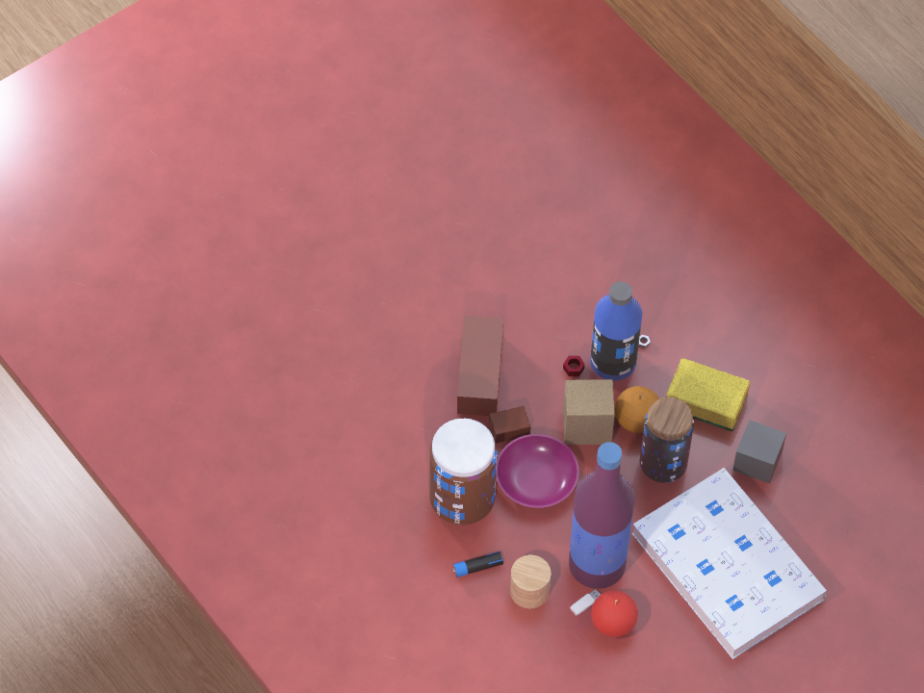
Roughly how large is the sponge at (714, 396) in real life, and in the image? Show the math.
Real span ≈ 10.3 cm
Opposite edges: (670, 382), (742, 406)
Span in pixels = √((742 - 670)² + (406 - 382)²) = 76 px
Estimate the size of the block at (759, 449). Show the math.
Real span ≈ 7.0 cm
Opposite edges: (750, 475), (768, 426)
Span in pixels = √((768 - 750)² + (475 - 426)²) = 52 px
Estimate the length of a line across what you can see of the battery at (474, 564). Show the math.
Real span ≈ 6.6 cm
Opposite edges: (453, 571), (501, 557)
Span in pixels = √((501 - 453)² + (571 - 557)²) = 50 px
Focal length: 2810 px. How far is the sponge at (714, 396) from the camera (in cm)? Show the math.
Distance from the camera = focal length × real span / span in pixels = 2810 × 10.3 / 76 = 380.8 cm
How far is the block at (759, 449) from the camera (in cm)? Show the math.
Distance from the camera = focal length × real span / span in pixels = 2810 × 7.0 / 52 = 378.3 cm
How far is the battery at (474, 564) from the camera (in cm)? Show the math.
Distance from the camera = focal length × real span / span in pixels = 2810 × 6.6 / 50 = 370.9 cm
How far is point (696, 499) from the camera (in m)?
3.741
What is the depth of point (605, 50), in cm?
416.1
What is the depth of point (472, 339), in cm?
384.5
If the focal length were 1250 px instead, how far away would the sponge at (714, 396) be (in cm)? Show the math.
Distance from the camera = focal length × real span / span in pixels = 1250 × 10.3 / 76 = 169.4 cm
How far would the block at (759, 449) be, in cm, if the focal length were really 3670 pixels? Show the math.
Distance from the camera = focal length × real span / span in pixels = 3670 × 7.0 / 52 = 494.0 cm
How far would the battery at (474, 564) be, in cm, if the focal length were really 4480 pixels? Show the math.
Distance from the camera = focal length × real span / span in pixels = 4480 × 6.6 / 50 = 591.4 cm
